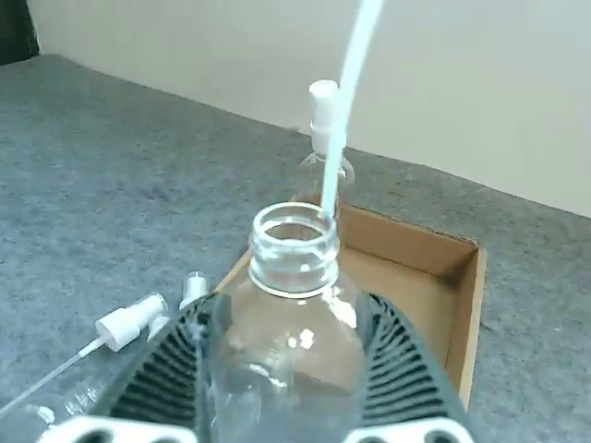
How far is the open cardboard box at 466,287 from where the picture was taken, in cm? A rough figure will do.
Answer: 30
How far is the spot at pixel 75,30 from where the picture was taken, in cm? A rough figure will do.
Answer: 62
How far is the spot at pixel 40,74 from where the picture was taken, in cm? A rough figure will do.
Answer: 60
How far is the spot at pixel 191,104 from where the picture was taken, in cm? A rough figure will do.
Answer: 57
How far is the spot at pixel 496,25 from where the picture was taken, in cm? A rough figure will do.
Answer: 38
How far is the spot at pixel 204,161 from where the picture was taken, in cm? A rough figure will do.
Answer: 45
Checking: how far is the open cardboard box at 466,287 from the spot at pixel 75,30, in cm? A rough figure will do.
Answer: 65
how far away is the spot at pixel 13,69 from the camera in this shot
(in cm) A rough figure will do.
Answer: 61
